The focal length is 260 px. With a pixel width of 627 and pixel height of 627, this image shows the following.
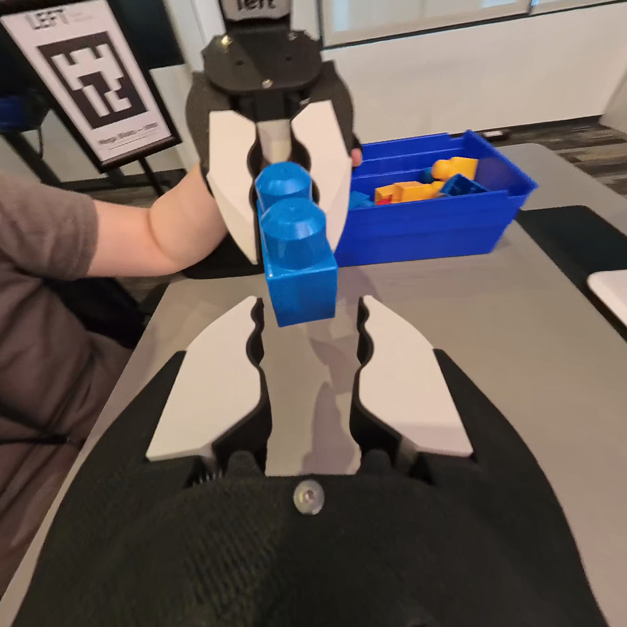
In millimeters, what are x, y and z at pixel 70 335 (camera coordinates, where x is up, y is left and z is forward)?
(-28, 315, 340)

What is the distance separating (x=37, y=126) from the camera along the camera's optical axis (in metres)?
1.120

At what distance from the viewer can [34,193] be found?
296mm

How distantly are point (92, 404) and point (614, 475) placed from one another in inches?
21.45

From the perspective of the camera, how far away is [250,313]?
0.113 meters

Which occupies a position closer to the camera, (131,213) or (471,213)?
(471,213)

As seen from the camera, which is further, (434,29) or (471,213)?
(434,29)

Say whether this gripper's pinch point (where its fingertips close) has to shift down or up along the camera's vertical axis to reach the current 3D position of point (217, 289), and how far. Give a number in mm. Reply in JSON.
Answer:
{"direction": "up", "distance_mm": 30}

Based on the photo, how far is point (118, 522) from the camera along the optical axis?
5.0 centimetres

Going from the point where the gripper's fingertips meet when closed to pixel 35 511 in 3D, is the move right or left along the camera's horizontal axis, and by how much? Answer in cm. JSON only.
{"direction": "left", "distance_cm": 29.8}

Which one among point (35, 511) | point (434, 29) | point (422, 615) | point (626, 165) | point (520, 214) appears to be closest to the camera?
point (422, 615)

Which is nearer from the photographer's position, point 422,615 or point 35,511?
point 422,615

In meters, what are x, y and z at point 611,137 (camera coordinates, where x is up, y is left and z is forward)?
(1.485, -2.517, 2.222)

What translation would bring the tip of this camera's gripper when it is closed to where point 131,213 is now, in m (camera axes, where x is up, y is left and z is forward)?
(0.133, 0.252, 0.221)

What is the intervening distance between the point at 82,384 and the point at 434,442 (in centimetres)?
43.8

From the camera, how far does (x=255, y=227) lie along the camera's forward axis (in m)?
0.138

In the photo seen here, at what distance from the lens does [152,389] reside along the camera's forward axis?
7.7 centimetres

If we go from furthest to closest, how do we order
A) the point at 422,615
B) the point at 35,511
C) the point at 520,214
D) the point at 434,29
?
the point at 434,29
the point at 520,214
the point at 35,511
the point at 422,615

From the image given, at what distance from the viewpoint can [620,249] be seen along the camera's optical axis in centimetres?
36.5

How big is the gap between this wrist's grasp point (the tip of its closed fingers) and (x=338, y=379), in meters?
0.168

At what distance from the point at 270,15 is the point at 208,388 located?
218 mm

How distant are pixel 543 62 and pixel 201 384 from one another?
3.449 meters

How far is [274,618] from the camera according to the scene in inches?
1.47

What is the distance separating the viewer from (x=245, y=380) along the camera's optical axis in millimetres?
80

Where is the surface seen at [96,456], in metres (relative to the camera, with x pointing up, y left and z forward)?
(-0.033, 0.050, 0.061)

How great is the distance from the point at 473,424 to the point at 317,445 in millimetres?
210

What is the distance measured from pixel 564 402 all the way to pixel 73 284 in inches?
30.49
